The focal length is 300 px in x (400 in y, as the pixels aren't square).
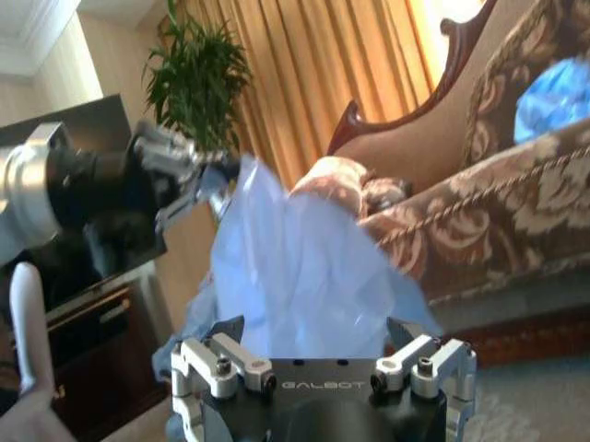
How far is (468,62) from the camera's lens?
1.531m

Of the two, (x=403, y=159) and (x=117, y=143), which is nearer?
(x=403, y=159)

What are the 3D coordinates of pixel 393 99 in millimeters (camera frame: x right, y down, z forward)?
(727, -734, 2301)

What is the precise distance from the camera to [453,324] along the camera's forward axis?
85.9 centimetres

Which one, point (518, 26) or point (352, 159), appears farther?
point (352, 159)

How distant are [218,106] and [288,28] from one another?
2.903ft

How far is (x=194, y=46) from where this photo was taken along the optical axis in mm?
1951

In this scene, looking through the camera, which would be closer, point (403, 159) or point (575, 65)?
point (575, 65)

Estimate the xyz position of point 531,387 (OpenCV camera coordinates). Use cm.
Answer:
(63.9, 33.1, 81.7)

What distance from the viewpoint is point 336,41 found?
2.376m

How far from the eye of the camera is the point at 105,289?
205.3 cm

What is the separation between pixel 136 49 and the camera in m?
2.703

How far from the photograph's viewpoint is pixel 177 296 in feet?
8.186

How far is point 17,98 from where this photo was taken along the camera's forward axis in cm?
247.0

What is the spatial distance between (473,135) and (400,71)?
3.716ft

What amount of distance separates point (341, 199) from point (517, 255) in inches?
22.82

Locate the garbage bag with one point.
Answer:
(295, 268)

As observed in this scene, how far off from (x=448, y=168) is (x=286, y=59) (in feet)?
5.381
